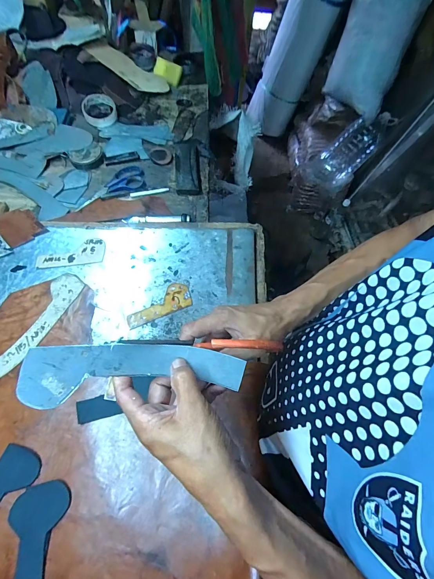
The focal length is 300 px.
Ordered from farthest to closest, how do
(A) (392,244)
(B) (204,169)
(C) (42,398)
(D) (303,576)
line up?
(B) (204,169), (A) (392,244), (C) (42,398), (D) (303,576)

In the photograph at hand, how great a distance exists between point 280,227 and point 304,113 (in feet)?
2.517

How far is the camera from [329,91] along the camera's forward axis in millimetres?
1650

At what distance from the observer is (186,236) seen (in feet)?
1.923

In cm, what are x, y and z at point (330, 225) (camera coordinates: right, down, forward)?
(62.3, -35.3, 163.0)

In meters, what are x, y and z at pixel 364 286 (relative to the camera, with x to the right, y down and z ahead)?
(0.147, -0.003, 0.298)

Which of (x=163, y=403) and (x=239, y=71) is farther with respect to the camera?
(x=239, y=71)

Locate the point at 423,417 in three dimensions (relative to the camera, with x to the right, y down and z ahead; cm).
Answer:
(13.6, 8.5, 19.7)

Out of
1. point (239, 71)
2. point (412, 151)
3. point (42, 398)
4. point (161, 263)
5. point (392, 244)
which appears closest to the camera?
point (42, 398)

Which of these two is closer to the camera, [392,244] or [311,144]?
[392,244]

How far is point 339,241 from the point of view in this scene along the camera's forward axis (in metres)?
1.712

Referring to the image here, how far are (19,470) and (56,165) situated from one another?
0.624 metres

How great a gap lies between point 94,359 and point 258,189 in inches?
69.10

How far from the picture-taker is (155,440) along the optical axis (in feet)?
0.792

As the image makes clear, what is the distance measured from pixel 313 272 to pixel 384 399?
1.502 m

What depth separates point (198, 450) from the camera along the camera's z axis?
0.231 meters

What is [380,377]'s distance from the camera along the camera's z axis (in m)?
0.227

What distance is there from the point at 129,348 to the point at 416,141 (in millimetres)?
1726

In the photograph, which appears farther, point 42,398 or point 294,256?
point 294,256

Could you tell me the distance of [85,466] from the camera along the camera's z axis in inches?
16.51

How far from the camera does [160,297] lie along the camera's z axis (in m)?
0.535

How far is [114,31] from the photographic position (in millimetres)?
884

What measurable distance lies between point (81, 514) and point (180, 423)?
11.32 inches
